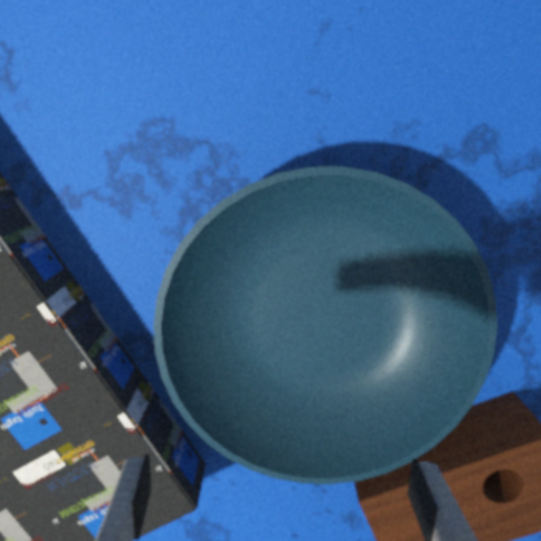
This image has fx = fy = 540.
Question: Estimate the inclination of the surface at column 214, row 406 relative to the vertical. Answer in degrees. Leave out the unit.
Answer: 38

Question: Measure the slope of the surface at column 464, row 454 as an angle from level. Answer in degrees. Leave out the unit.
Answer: 90

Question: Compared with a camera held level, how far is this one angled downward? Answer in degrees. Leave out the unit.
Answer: 74

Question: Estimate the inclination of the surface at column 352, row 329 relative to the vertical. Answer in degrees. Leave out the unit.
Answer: 90

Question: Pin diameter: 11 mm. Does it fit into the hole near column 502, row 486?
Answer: yes

